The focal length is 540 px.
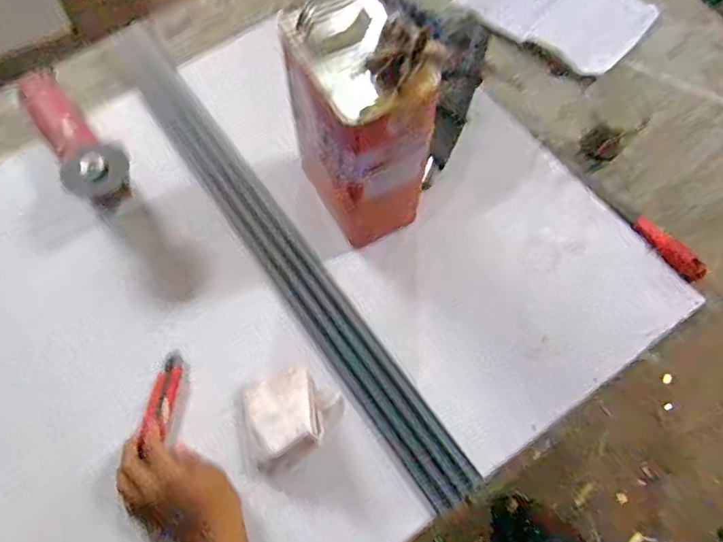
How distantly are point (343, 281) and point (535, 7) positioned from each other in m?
0.67

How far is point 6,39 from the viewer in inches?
81.40

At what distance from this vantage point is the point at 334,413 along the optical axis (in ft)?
2.04

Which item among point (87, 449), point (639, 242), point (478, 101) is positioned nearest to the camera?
point (87, 449)

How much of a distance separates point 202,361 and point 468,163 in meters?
0.52

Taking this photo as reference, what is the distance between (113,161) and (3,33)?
73.09 inches

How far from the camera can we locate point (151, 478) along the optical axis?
0.55 meters

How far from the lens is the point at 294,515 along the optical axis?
56.4 cm

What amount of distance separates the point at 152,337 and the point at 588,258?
57.4 cm

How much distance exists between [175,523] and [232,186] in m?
0.44

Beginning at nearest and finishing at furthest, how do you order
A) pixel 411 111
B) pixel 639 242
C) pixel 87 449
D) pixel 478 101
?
1. pixel 411 111
2. pixel 87 449
3. pixel 639 242
4. pixel 478 101

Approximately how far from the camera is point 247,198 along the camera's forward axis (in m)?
0.75

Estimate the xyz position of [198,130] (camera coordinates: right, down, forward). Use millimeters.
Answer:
(-238, -202, 796)

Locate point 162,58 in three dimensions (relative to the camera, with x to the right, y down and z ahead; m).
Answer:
(-0.305, -0.324, 0.846)

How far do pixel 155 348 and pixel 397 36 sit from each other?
1.480ft

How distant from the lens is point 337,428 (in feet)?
2.01

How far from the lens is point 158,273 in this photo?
71.4cm

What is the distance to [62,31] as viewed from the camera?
2168mm

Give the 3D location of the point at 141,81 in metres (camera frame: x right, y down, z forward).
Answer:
(-0.337, -0.289, 0.842)

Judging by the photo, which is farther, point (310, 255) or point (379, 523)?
point (310, 255)

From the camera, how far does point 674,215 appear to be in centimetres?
80.9

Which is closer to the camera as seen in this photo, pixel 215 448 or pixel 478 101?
pixel 215 448

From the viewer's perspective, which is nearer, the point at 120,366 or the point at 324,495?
the point at 324,495
